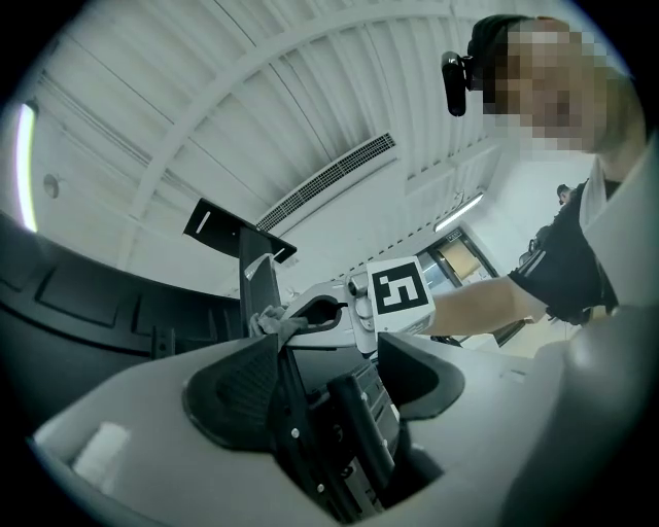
closer: the spot at pixel (357, 282) or the spot at pixel (303, 235):
spot at pixel (357, 282)
the cloth seen at (272, 321) z distance from camera (cm):
17.1
lens-to-spot at pixel (304, 156) distance (cm):
118.9
the spot at pixel (250, 317) depth (from camera) (cm):
19.2
camera range to the spot at pixel (456, 274) (cm):
285.6
the spot at pixel (220, 171) range from camera (cm):
100.8
